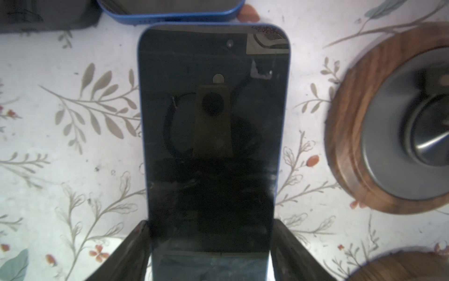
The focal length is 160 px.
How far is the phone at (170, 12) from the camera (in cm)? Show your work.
Actual span ≈ 6.1 cm
Edges: (105, 12), (238, 12)
Apparent span = 238 - 105 = 133 px
Depth = focal length * actual span / apparent span = 160 * 6.1 / 133 = 7.3 cm
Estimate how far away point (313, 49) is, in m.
0.081
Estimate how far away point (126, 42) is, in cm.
8.1
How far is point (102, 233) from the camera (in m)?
0.100
